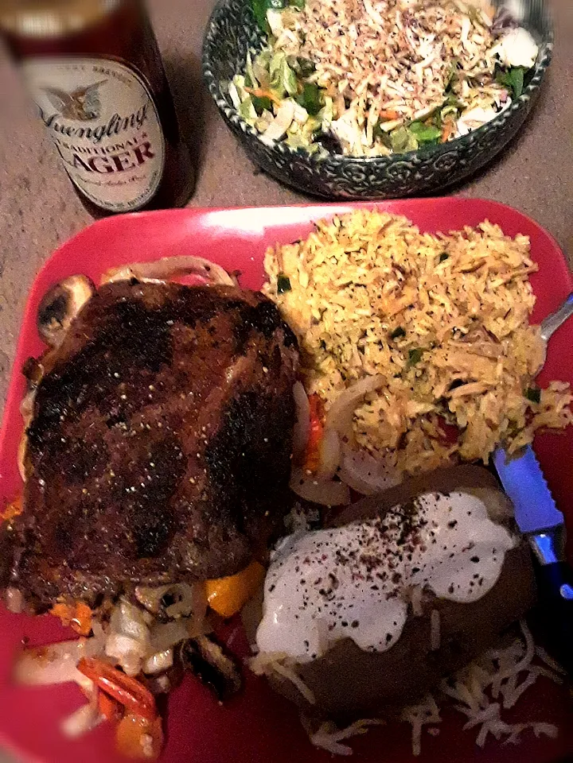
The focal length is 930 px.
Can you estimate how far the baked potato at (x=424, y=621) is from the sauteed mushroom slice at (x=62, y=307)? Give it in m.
~0.208 m.
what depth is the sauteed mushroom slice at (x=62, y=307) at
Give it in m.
~0.418 m.
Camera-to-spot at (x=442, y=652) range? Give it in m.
~0.349 m.
